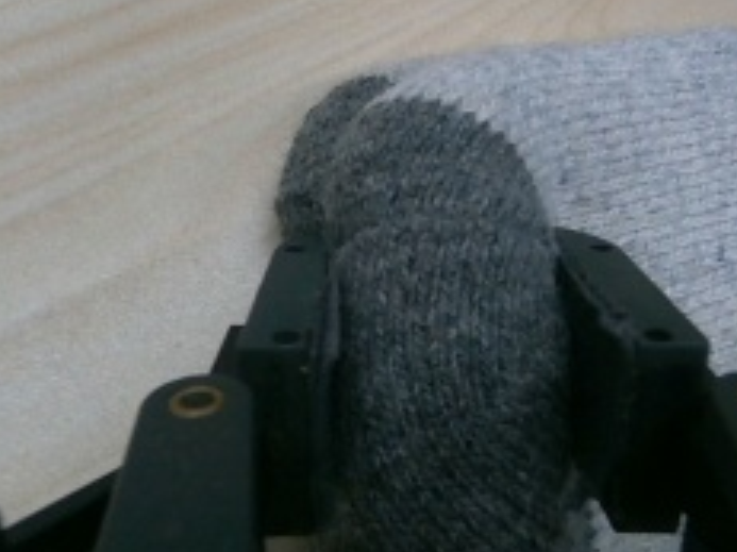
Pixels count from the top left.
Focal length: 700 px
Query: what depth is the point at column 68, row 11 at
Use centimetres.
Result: 12.5 cm.
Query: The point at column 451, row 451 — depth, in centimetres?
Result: 7.8 cm.
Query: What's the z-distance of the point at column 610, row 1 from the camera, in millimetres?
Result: 159 mm.
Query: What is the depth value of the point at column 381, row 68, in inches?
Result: 5.3 in.
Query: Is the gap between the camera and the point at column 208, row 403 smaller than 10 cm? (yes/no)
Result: Yes.
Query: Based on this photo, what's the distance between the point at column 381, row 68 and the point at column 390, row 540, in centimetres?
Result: 9.0 cm.
